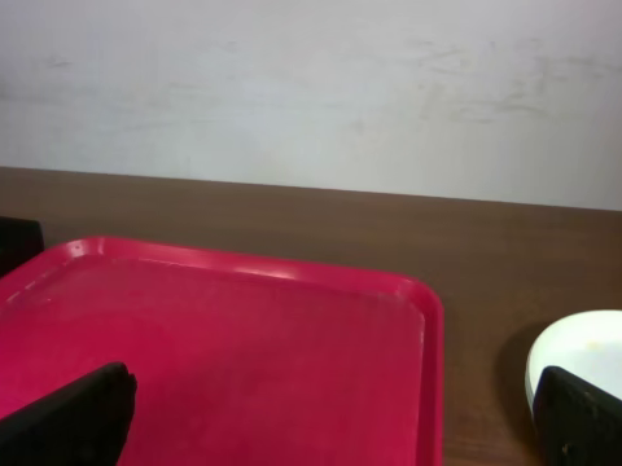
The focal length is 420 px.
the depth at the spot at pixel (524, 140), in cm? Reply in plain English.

The distance from the camera to the spot at pixel (524, 140) is 54.3 cm.

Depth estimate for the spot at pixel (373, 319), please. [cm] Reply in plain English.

The spot at pixel (373, 319) lies at roughly 37.5 cm from the camera.

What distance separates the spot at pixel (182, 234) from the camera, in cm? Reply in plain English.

The picture puts the spot at pixel (182, 234) at a depth of 52.2 cm.

